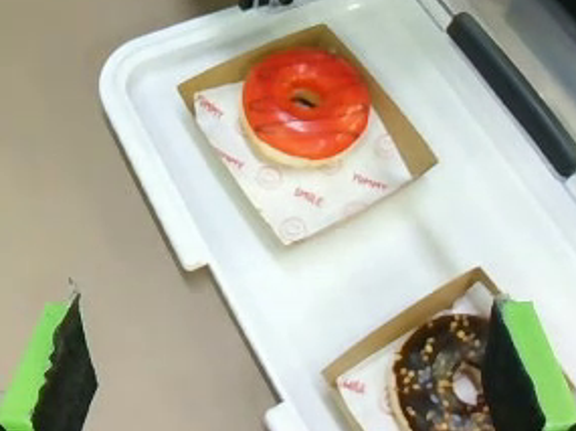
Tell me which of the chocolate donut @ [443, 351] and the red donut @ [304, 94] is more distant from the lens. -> That's the red donut.
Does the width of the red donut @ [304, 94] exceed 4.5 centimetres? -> yes
